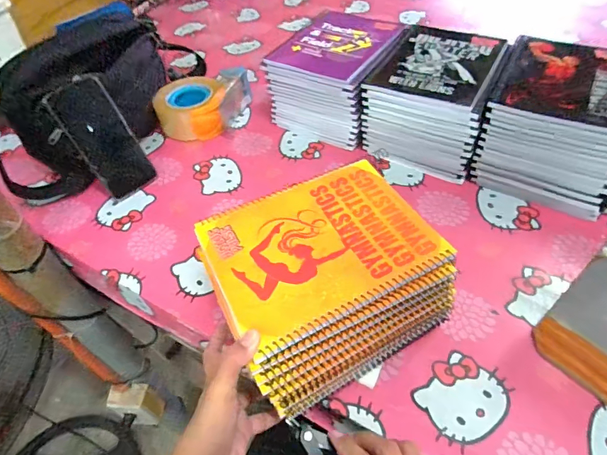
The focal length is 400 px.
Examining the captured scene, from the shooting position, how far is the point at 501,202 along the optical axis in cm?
54.6

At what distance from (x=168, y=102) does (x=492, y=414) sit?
627mm

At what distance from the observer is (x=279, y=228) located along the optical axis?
38.6 centimetres

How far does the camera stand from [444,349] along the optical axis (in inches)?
16.49

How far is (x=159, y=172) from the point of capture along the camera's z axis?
613 mm

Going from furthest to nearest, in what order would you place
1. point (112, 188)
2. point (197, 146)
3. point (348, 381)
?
point (197, 146), point (112, 188), point (348, 381)

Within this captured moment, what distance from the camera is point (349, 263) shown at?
355mm

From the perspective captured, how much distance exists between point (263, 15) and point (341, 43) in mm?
490

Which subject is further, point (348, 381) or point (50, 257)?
point (50, 257)

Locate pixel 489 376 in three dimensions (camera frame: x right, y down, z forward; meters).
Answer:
(0.186, 0.148, 0.399)

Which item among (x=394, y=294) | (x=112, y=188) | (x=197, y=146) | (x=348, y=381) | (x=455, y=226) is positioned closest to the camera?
(x=394, y=294)

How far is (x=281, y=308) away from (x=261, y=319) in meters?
0.019

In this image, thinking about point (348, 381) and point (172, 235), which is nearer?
point (348, 381)

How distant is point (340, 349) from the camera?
34.5 centimetres

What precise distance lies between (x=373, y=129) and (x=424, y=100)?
0.087m

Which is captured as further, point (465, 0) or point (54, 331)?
point (465, 0)

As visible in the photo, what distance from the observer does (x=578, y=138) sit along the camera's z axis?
47.1 centimetres

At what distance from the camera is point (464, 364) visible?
1.336 feet

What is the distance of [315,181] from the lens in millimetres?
425

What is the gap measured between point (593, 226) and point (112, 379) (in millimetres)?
829

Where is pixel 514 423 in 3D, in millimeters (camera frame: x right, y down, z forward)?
(196, 182, 372)

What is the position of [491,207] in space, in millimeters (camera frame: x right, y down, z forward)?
(253, -27, 539)

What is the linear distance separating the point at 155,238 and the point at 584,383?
518 mm
